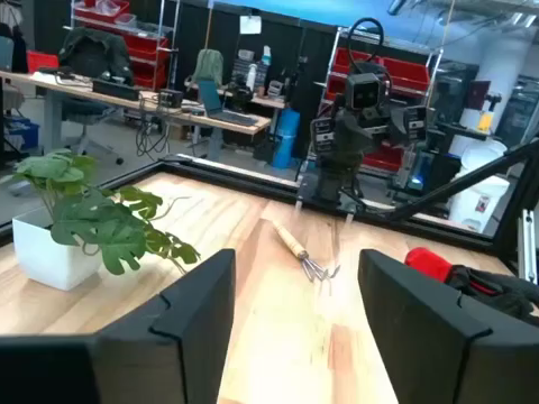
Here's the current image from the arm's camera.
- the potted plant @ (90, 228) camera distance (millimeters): 315
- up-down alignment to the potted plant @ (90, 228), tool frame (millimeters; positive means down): +71
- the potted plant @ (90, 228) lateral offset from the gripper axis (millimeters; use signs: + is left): +164
